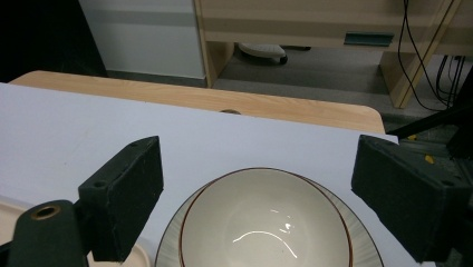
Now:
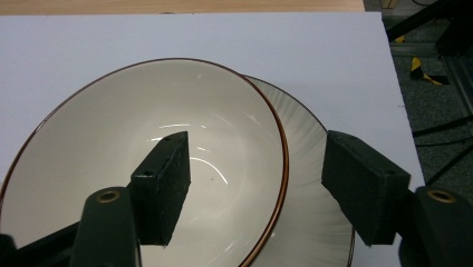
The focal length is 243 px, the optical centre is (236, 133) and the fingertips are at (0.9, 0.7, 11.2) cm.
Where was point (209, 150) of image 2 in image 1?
[280, 229]
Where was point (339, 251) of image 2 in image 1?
out of view
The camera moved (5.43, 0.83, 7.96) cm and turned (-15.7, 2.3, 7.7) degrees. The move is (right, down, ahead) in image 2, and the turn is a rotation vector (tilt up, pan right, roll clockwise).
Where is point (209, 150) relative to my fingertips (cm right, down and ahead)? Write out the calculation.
Same point in image 1: (280, 229)
Lens distortion: small
Without the rotation = (280, 229) rotated by (15.7, -2.3, -7.7) degrees = (275, 152)
Shift in x = 275 - 209 = 66 px
Pixels from centre = 275 - 236 = 39 px
Depth = (focal length * move right - pixels from centre * move ahead) / shift = (243 * 5.43 - 39 * 7.96) / 66 = (1319.49 - 310.44) / 66 = 1009.05 / 66 = 15.3 cm
Right of the camera = (x - centre x) * depth / focal length = (209 - 236) * 15.3 / 243 = -1.7 cm
Down from the camera = (y - centre y) * depth / focal length = (150 - 133) * 15.3 / 243 = 1.1 cm
From the fingertips = (right, down, depth) - fingertips = (-1.7, 1.1, 15.3) - (0.9, 0.7, 11.2) = (-2.6, 0.4, 4.1) cm
Between the fingers? no
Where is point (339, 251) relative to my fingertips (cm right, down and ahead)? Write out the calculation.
Same point in image 1: out of view, so can't triangulate
Depth by eye ~ 11.9 cm
Right of the camera = (x - centre x) * depth / focal length = (339 - 236) * 11.9 / 243 = 5.0 cm
Down from the camera = (y - centre y) * depth / focal length = (251 - 133) * 11.9 / 243 = 5.8 cm
From the fingertips = (right, down, depth) - fingertips = (5.0, 5.8, 11.9) - (0.9, 0.7, 11.2) = (4.1, 5.1, 0.7) cm
Between the fingers? no
